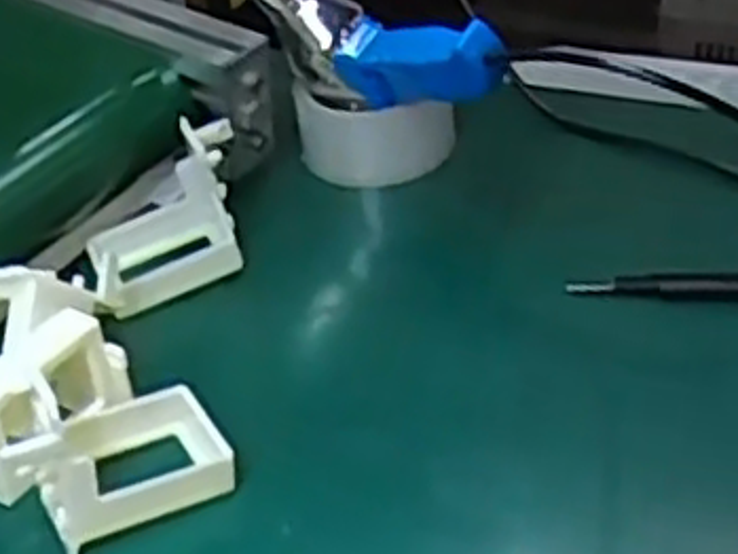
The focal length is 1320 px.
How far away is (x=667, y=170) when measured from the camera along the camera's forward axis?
0.728m

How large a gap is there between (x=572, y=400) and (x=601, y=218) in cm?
12.6

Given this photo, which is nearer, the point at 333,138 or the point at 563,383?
the point at 563,383

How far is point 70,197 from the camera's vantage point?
0.708 meters

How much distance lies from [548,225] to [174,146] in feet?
0.676

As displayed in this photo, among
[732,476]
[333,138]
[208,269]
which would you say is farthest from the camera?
[333,138]

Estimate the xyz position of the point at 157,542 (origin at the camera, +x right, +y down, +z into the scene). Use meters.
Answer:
(-0.089, 0.111, 0.559)

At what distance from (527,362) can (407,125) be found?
0.569ft

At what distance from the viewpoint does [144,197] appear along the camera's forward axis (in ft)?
2.486

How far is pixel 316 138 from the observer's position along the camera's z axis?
0.768 m

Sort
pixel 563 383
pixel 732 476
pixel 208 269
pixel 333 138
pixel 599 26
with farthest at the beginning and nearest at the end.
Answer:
pixel 599 26 → pixel 333 138 → pixel 208 269 → pixel 563 383 → pixel 732 476

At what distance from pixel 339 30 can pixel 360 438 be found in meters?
0.248

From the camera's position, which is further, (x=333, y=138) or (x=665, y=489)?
(x=333, y=138)

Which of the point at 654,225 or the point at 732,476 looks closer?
the point at 732,476

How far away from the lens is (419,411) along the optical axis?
0.623 m

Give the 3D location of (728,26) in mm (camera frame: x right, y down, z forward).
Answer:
(484, -338, 1774)

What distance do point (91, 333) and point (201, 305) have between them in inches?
3.50

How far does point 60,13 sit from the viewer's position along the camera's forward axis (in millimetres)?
756

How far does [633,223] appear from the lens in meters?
0.693

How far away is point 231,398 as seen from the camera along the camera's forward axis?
61.5cm

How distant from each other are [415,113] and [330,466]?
0.227 meters

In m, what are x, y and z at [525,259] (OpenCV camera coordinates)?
(0.081, -0.010, 0.685)

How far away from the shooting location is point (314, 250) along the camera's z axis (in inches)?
28.37
